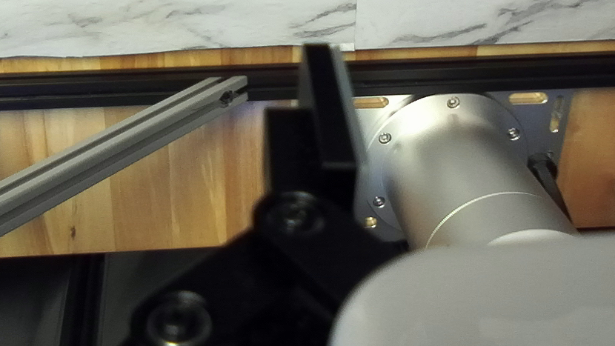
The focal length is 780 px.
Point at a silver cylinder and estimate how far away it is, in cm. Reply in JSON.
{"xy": [469, 197], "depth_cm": 46.4}
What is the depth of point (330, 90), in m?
0.124
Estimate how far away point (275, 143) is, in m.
0.128
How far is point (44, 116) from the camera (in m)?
0.559
